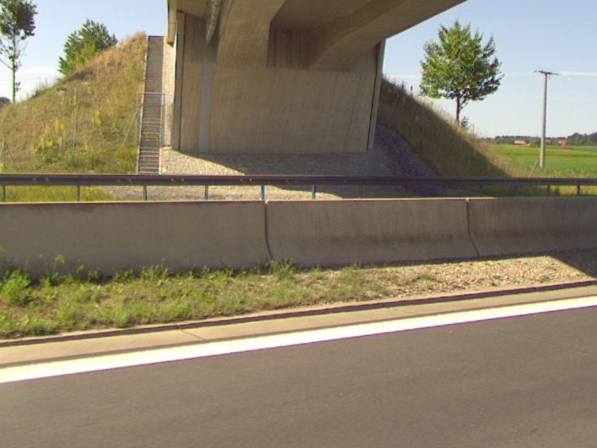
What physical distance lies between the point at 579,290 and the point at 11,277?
20.4ft

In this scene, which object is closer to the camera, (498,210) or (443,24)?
(498,210)

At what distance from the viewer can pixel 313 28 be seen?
31.7 m

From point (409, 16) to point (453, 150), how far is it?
590 inches

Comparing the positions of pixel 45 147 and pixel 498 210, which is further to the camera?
pixel 45 147

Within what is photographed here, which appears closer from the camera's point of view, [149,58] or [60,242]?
[60,242]

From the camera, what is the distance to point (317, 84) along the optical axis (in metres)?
34.2

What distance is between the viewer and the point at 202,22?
2631 cm

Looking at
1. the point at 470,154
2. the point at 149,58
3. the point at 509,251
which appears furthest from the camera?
the point at 470,154

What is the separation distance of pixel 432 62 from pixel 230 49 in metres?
18.3

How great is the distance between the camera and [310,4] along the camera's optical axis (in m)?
28.1

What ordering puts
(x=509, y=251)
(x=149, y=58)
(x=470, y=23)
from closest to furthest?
(x=509, y=251), (x=149, y=58), (x=470, y=23)

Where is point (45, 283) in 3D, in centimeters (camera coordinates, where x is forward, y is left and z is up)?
(701, 240, -55)

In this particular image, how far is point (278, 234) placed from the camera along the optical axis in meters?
9.23

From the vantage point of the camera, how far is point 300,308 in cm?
768

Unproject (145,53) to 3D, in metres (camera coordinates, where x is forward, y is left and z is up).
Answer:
(36.50, 7.59, 8.13)

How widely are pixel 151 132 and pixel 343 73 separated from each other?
31.0ft

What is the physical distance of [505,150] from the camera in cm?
4467

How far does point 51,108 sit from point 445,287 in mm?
26920

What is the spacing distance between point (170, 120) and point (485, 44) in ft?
69.3

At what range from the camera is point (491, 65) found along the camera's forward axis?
44830 mm

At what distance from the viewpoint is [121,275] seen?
7667 mm

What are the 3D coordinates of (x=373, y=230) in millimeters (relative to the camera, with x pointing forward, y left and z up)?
(10222, -964, -62)
